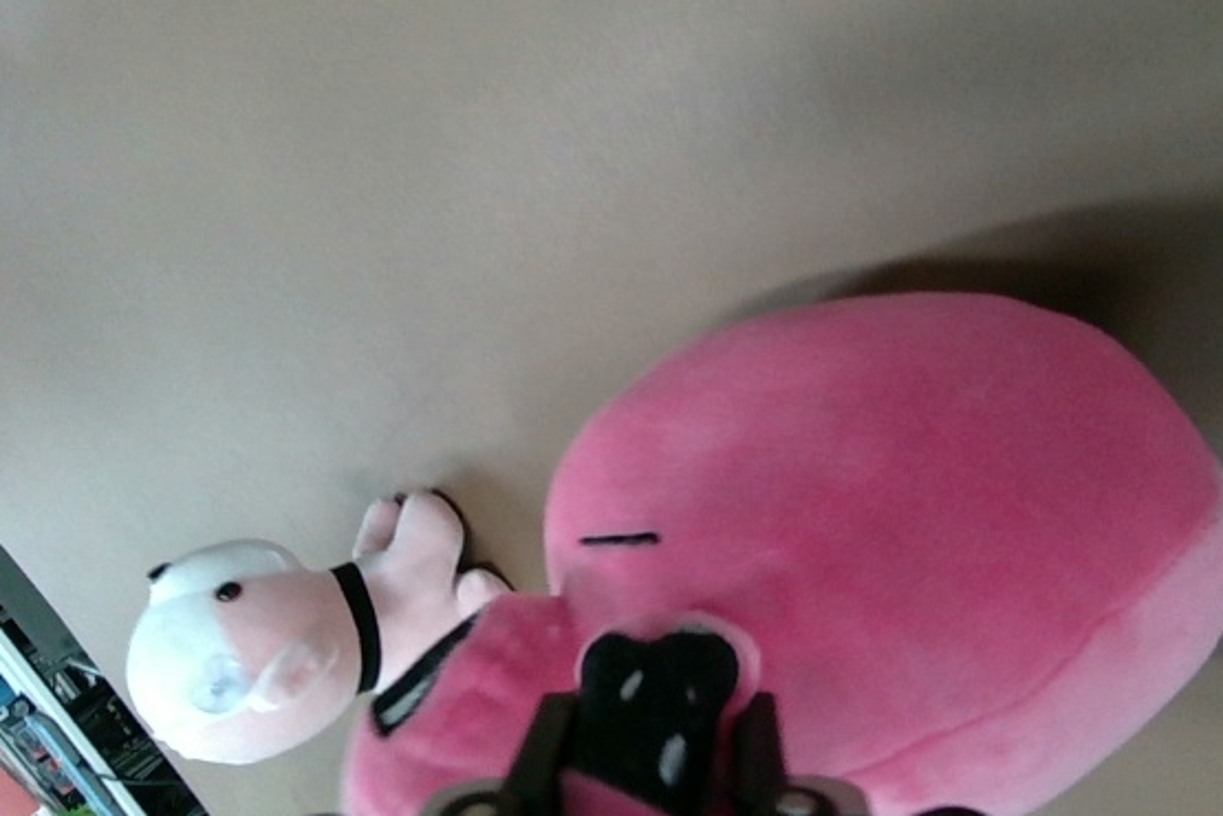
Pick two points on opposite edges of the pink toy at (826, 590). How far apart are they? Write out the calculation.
Actual span ≈ 19.1 cm
Endpoints: (347, 779), (1202, 443)
Span in the image = √((1202 - 347)² + (779 - 443)²) = 919 px
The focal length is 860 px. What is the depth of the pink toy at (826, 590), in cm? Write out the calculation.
Depth = focal length × actual span / span in the image = 860 × 19.1 / 919 = 17.9 cm
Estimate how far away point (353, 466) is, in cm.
54.4
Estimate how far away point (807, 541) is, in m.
0.171
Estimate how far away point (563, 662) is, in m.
0.166
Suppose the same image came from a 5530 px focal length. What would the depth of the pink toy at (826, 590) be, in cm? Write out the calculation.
Depth = focal length × actual span / span in the image = 5530 × 19.1 / 919 = 114.9 cm
